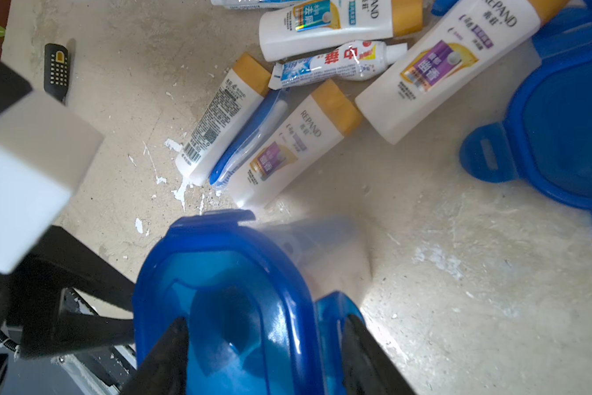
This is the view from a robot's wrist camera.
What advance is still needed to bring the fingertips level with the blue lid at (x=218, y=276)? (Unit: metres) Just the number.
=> 0.014
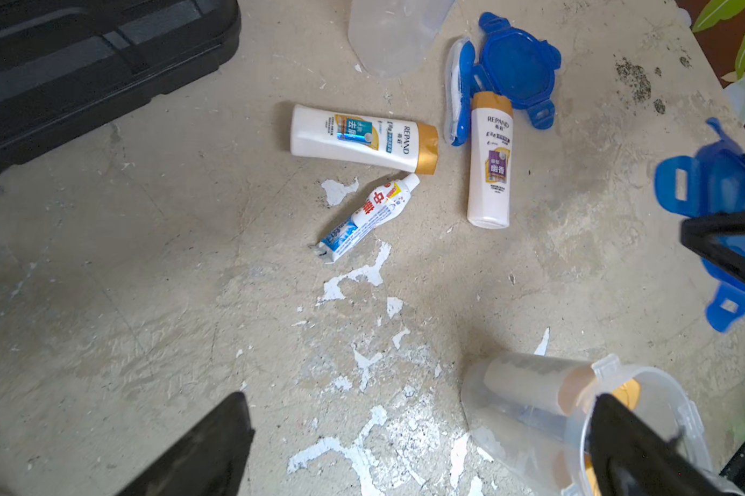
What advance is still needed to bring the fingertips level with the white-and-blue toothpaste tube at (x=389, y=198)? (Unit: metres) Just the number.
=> 0.201
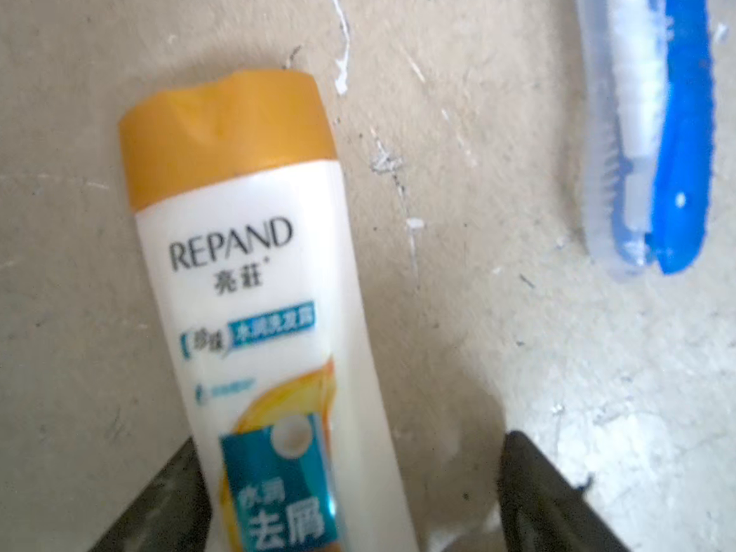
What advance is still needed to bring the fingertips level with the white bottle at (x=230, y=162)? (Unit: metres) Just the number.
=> 0.009
